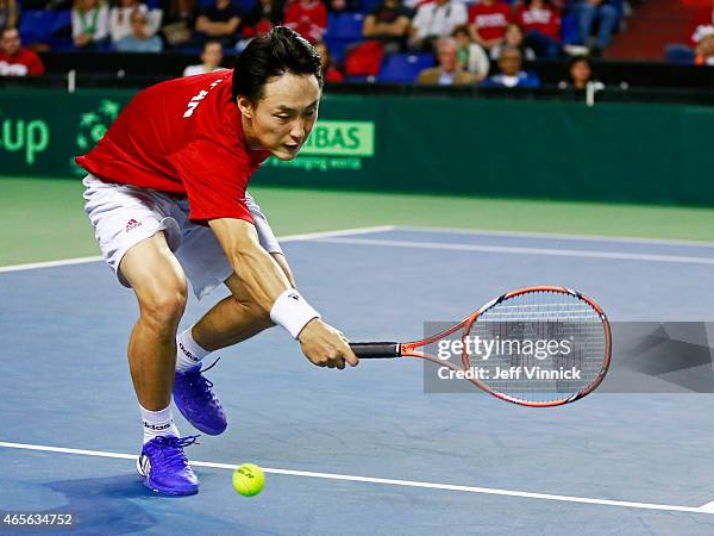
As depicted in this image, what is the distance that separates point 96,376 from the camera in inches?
308

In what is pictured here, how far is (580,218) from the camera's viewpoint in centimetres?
1608

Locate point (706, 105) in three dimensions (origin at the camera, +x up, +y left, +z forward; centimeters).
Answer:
(168, -362, 1673)

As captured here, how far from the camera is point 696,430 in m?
6.83

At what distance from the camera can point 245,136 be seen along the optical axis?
556cm

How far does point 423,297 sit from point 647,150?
7129 mm

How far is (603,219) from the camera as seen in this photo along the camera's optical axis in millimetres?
15967

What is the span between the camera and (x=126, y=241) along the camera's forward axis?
5.84 meters

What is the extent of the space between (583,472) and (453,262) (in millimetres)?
6381

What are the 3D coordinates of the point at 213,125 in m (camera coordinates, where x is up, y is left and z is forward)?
(0.50, 0.50, 5.63)

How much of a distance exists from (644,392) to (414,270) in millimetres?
4394

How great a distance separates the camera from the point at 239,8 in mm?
21282

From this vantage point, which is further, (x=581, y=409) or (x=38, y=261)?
(x=38, y=261)

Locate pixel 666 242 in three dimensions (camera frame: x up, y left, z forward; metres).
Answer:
(0.22, -2.71, 14.12)

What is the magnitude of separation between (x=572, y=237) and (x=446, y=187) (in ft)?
12.8

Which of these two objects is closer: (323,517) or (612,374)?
(323,517)

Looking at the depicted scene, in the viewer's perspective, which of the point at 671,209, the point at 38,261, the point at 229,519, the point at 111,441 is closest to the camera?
the point at 229,519

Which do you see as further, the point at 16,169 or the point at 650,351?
the point at 16,169

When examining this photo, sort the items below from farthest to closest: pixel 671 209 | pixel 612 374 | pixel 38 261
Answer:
pixel 671 209
pixel 38 261
pixel 612 374

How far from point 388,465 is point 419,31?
1442 cm

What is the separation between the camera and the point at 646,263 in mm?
12506

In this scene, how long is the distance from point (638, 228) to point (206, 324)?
9508mm

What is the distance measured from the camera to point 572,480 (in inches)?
234
